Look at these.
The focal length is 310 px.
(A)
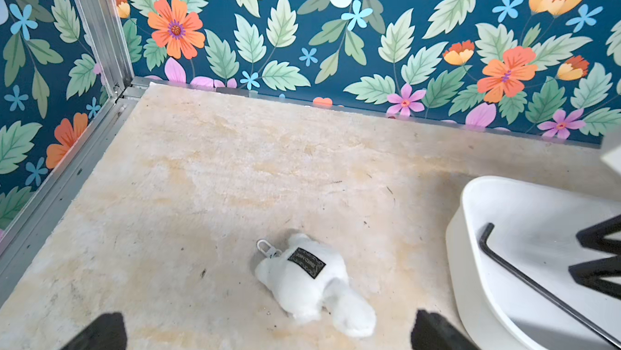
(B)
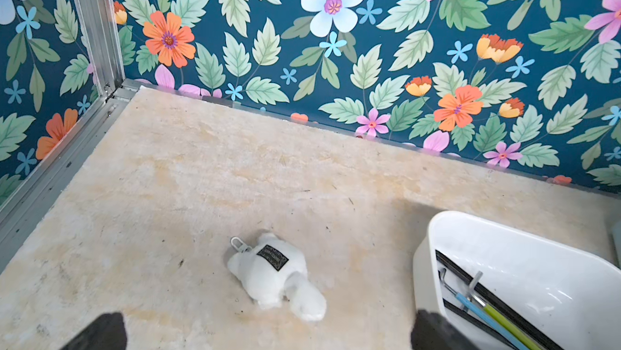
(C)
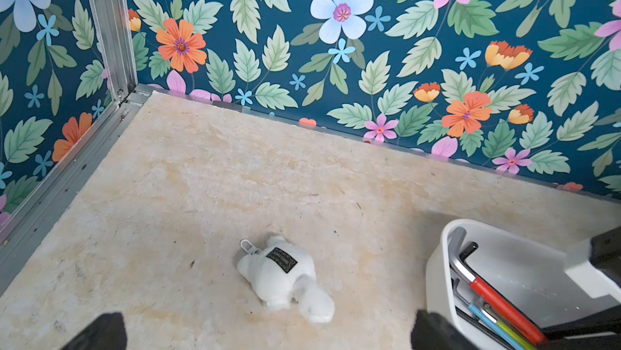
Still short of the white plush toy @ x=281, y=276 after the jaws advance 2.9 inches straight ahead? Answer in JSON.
{"value": true}
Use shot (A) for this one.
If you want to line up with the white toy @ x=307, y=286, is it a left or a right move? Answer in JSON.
{"value": "right"}
